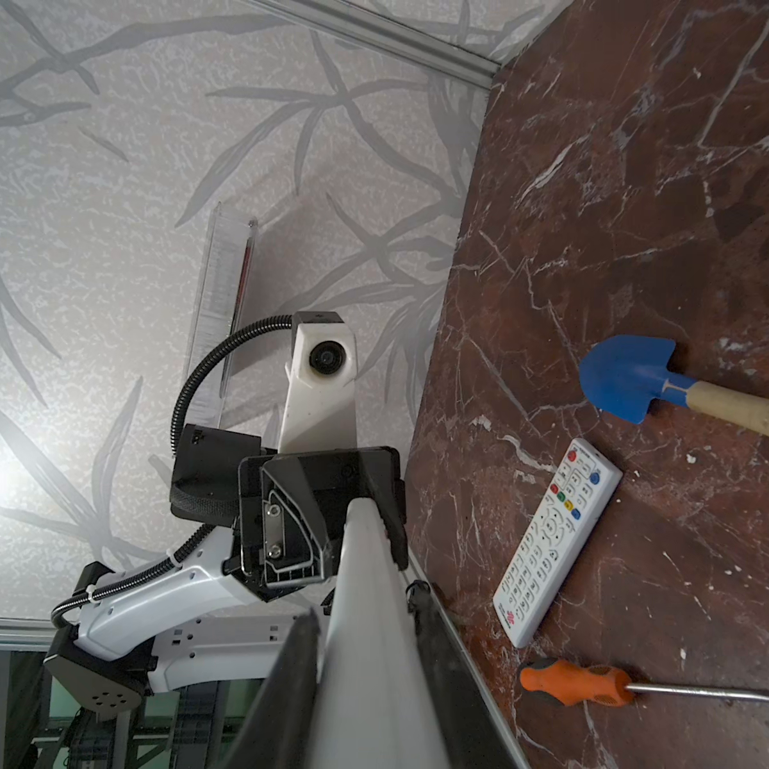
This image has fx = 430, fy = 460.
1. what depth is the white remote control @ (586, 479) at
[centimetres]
34.9 cm.
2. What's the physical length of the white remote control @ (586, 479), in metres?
0.183 m.
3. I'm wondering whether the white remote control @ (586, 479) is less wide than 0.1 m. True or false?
True.
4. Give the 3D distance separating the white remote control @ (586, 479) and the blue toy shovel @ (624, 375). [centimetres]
8.2 cm.
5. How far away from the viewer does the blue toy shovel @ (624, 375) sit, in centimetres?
33.7 cm.
